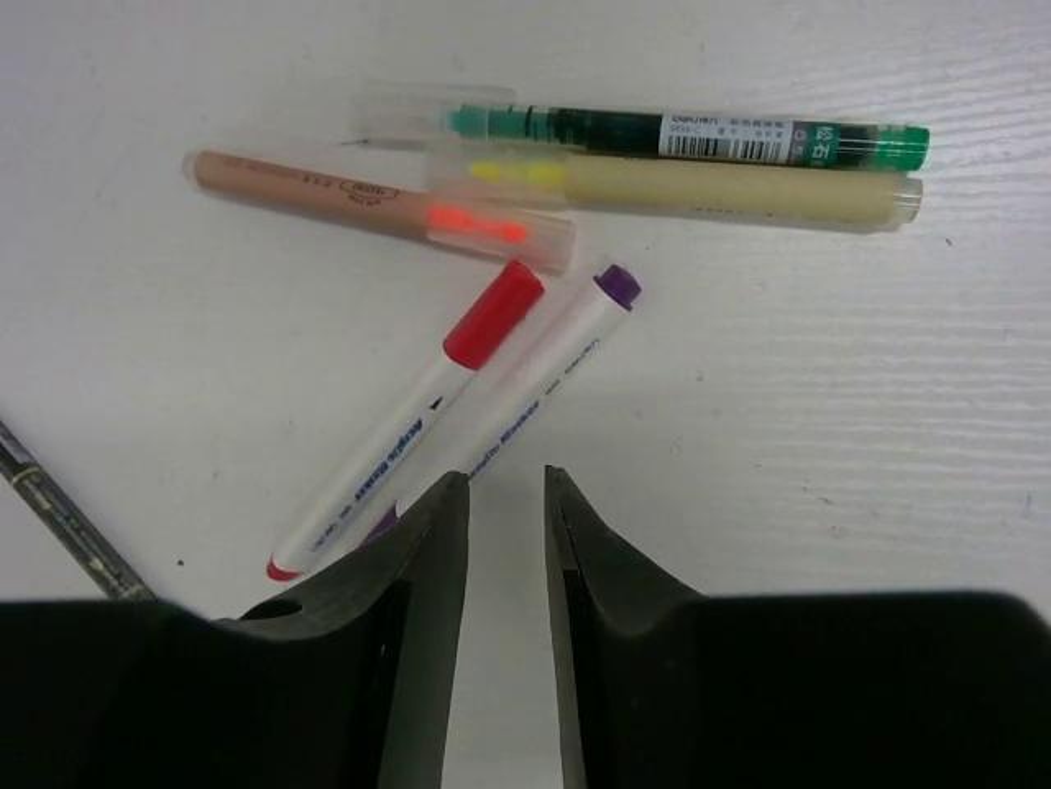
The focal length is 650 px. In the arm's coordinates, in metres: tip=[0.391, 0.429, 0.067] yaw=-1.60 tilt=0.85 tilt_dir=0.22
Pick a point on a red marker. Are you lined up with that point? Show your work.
Red marker: at (404, 431)
Where the gripper would land, going straight down: (544, 461)
Offset right in the picture ≈ -0.038 m
Offset up in the picture ≈ 0.009 m
Picture right, in the arm's axes = (cos(yaw), sin(yaw)) = (cos(-1.60), sin(-1.60)) = (-0.029, -1.000)
Picture up, in the arm's axes = (-sin(yaw), cos(yaw)) = (1.000, -0.029)
Move = offset right × picture right + offset up × picture up = -0.038 × (-0.029, -1.000) + 0.009 × (1.000, -0.029) = (0.010, 0.038) m
New position = tip + move = (0.391, 0.429) + (0.010, 0.038) = (0.401, 0.467) m
Length of the move = √(0.010² + 0.038²) = 0.039 m
Lined up (within 0.02 m)? 0.039 ≥ 0.02, so no
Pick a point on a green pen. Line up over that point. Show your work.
Green pen: at (690, 130)
Where the gripper would land, going straight down: (544, 461)
Offset right in the picture ≈ 0.041 m
Offset up in the picture ≈ 0.082 m
Picture right, in the arm's axes = (cos(yaw), sin(yaw)) = (cos(-1.60), sin(-1.60)) = (-0.029, -1.000)
Picture up, in the arm's axes = (-sin(yaw), cos(yaw)) = (1.000, -0.029)
Move = offset right × picture right + offset up × picture up = 0.041 × (-0.029, -1.000) + 0.082 × (1.000, -0.029) = (0.081, -0.043) m
New position = tip + move = (0.391, 0.429) + (0.081, -0.043) = (0.472, 0.386) m
Length of the move = √(0.081² + (-0.043)²) = 0.092 m
Lined up to begin with (within 0.02 m)? 0.092 ≥ 0.02, so no
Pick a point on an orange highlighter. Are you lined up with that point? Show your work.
Orange highlighter: at (329, 188)
Where the gripper would land, going straight down: (544, 461)
Offset right in the picture ≈ -0.056 m
Offset up in the picture ≈ 0.077 m
Picture right, in the arm's axes = (cos(yaw), sin(yaw)) = (cos(-1.60), sin(-1.60)) = (-0.029, -1.000)
Picture up, in the arm's axes = (-sin(yaw), cos(yaw)) = (1.000, -0.029)
Move = offset right × picture right + offset up × picture up = -0.056 × (-0.029, -1.000) + 0.077 × (1.000, -0.029) = (0.079, 0.054) m
New position = tip + move = (0.391, 0.429) + (0.079, 0.054) = (0.470, 0.483) m
Length of the move = √(0.079² + 0.054²) = 0.096 m
Lined up (within 0.02 m)? 0.096 ≥ 0.02, so no
